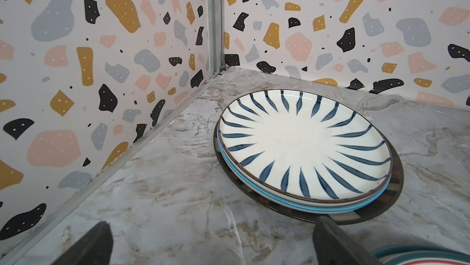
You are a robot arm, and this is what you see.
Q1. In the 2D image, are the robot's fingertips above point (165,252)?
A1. yes

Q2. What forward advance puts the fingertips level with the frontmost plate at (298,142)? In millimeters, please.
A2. 161mm

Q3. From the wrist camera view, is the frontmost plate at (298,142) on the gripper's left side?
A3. no

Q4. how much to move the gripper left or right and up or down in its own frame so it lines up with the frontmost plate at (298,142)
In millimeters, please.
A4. right by 115mm, then down by 60mm

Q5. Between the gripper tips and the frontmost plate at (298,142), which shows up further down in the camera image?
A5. the gripper tips

